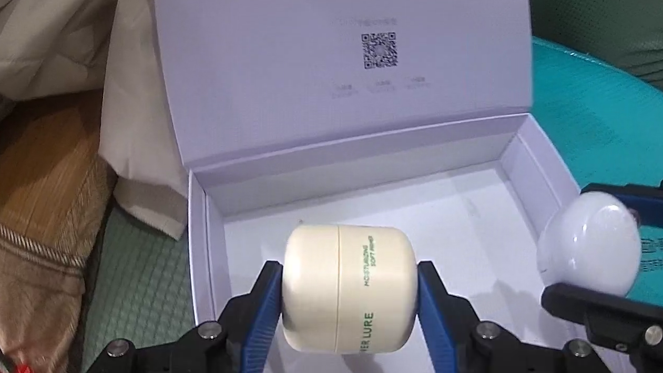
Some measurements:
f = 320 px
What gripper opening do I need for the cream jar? I'd put it at 0.045 meters.
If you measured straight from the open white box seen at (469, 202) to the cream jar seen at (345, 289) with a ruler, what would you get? I get 0.145 meters.
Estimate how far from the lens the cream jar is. I'd say 0.096 meters.
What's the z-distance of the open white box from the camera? Estimated at 0.213 meters.
